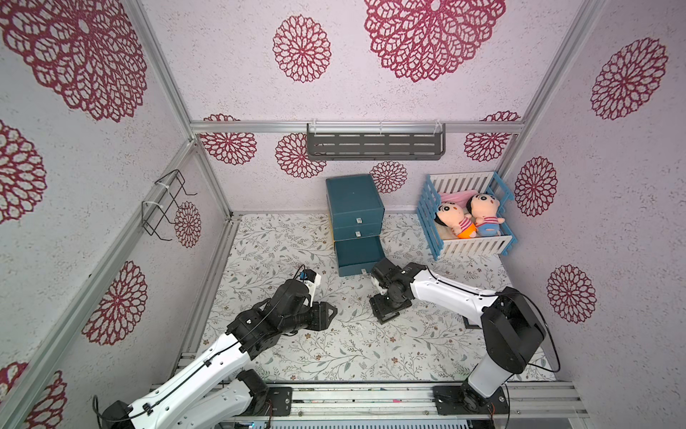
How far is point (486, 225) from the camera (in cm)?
103.4
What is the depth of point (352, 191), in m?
1.01
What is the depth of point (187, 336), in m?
0.93
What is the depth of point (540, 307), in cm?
91.0
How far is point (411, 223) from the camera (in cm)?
120.3
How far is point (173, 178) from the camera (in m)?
0.83
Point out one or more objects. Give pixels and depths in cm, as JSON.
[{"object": "plush doll orange shorts", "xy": [462, 224], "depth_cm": 104.3}, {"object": "pink crib blanket", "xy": [462, 197], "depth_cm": 114.8}, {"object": "blue white toy crib", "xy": [460, 214], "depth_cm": 104.5}, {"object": "aluminium base rail", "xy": [549, 399], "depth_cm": 77.3}, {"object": "plush doll blue shorts", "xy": [483, 207], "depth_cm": 104.2}]
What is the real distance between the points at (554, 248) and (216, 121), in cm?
121.6
